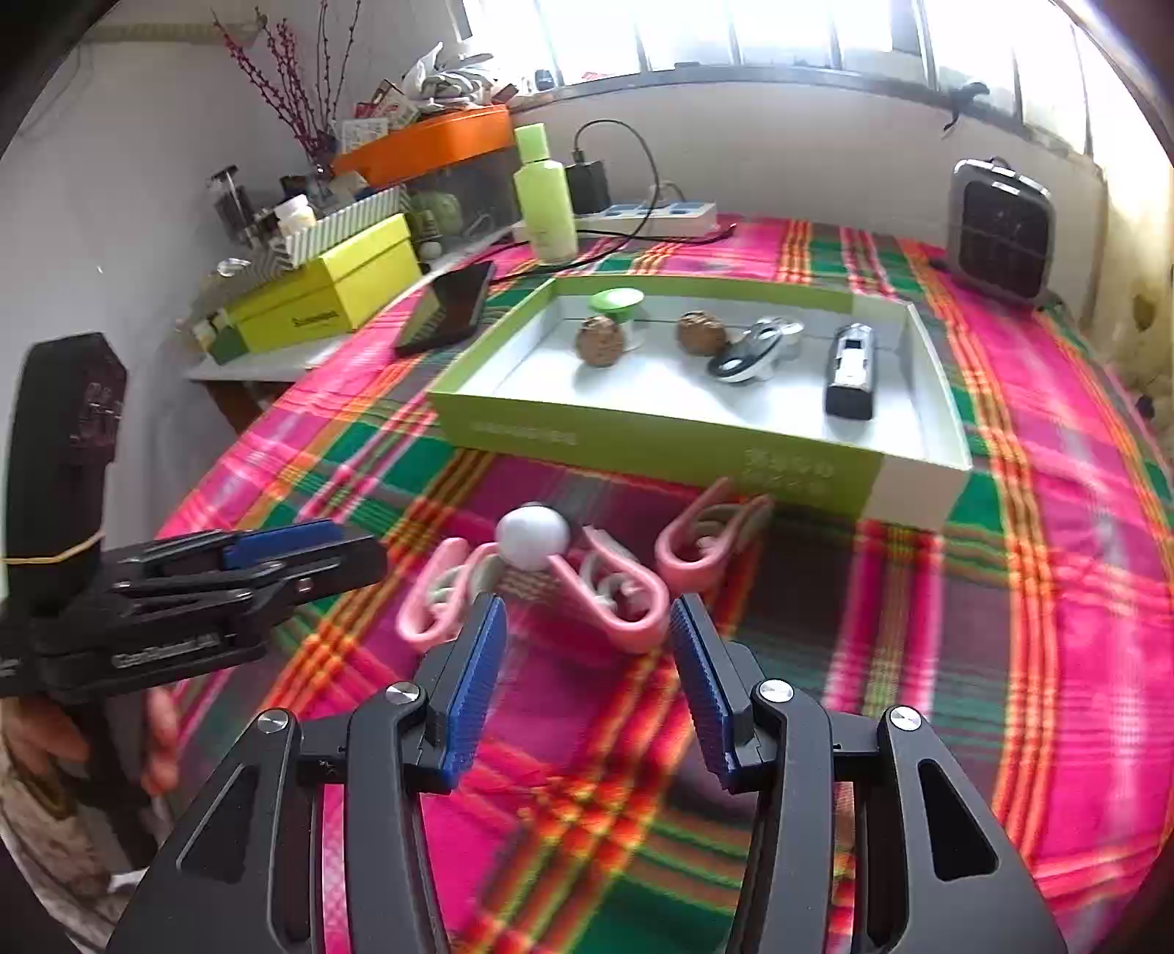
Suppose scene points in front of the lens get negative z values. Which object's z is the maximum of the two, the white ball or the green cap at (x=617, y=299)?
The white ball
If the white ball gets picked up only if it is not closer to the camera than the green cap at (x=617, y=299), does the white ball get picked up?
No
